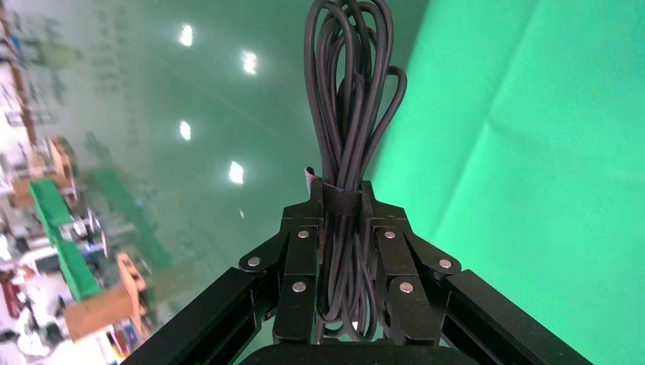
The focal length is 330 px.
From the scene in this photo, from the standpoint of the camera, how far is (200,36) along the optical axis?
2.098 ft

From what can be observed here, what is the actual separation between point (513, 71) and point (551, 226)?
0.166 meters

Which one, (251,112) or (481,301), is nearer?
(481,301)

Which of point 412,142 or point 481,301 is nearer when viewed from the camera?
point 481,301

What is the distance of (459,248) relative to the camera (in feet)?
1.382

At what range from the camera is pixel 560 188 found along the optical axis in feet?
1.097

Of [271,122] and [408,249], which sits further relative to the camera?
[271,122]

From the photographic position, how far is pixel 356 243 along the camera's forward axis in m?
0.158

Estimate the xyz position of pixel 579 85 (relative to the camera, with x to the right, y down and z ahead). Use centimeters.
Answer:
(23.6, -9.3, 30.1)

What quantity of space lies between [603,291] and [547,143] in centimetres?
16.0

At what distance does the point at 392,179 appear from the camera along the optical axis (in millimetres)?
462

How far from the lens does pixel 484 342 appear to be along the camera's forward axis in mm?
89

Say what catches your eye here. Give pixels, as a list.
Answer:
- data cable (352,114)

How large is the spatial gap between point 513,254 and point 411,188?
14.3cm

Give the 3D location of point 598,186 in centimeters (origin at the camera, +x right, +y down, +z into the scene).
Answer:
(26.7, 0.0, 31.7)

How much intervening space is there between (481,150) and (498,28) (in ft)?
0.411

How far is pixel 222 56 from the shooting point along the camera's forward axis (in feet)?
2.000

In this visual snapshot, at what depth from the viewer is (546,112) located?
323 millimetres
